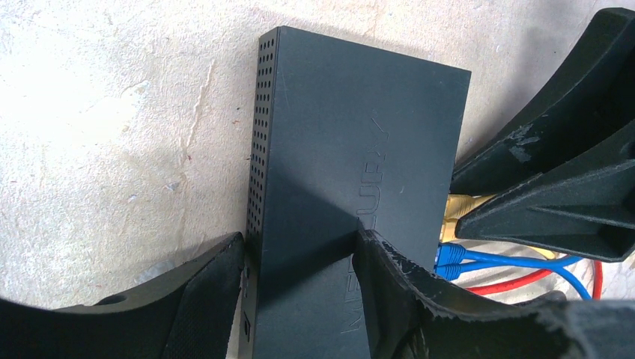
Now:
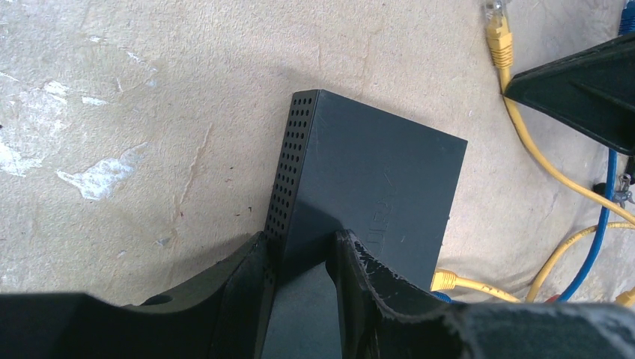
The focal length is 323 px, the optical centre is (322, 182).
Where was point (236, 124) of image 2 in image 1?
[240, 60]
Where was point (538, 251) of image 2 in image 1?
hidden
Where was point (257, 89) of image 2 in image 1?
[260, 21]
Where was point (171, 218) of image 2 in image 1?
[178, 161]
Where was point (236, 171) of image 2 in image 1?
[243, 112]
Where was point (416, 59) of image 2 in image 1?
out of view
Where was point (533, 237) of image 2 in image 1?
hidden
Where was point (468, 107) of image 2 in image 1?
[495, 41]
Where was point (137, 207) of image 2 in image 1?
[143, 150]
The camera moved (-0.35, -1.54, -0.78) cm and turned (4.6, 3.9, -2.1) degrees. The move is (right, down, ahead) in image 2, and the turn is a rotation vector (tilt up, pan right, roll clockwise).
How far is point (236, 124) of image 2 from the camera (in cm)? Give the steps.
Same point in image 1: (240, 60)
Lens distortion: small
Without the rotation = (240, 60) rotated by (-4.6, -3.9, 2.1) degrees = (223, 84)
Parallax in y = 84 - 124 = -40 px
Pixels from centre = 84 - 182 = -98 px
Depth = (focal length · move down - pixels from centre · move ahead) / parallax = (323 · (-1.54) - (-98) · (-0.78)) / (-40) = (-497.42 - 76.44) / (-40) = -573.86 / (-40) = 14.3 cm
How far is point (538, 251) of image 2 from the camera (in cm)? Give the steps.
Same point in image 1: hidden, so can't triangulate
Depth by eye ≈ 29.6 cm
